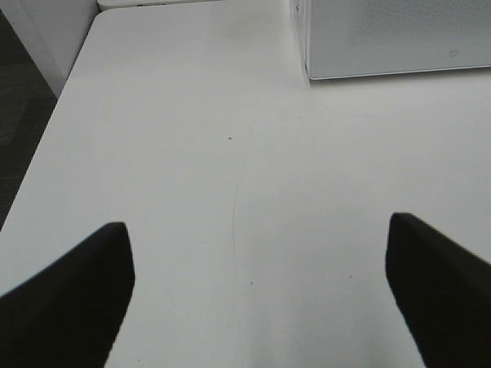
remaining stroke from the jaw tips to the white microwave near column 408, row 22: 15.2 inches
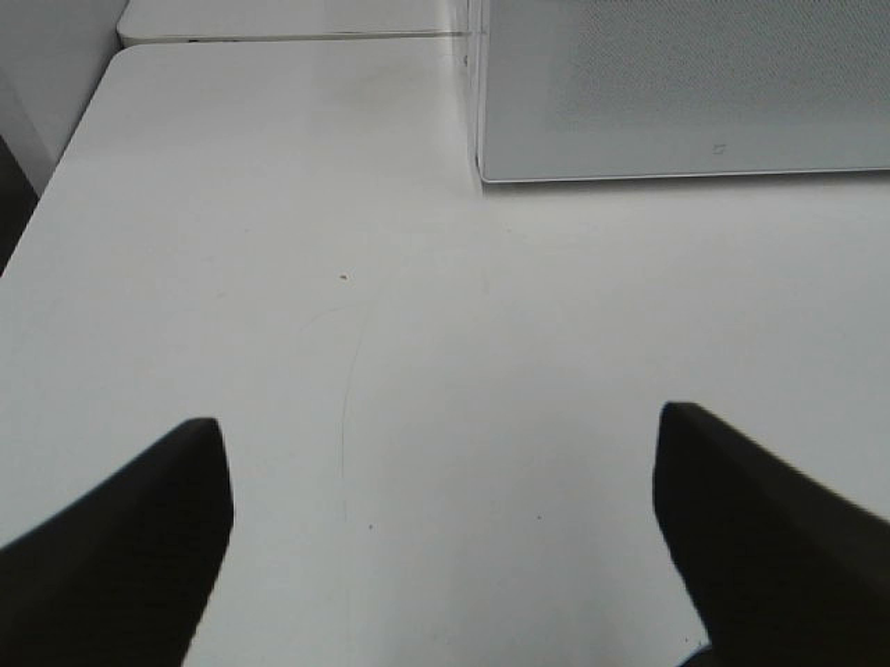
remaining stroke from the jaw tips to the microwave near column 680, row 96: 15.4 inches
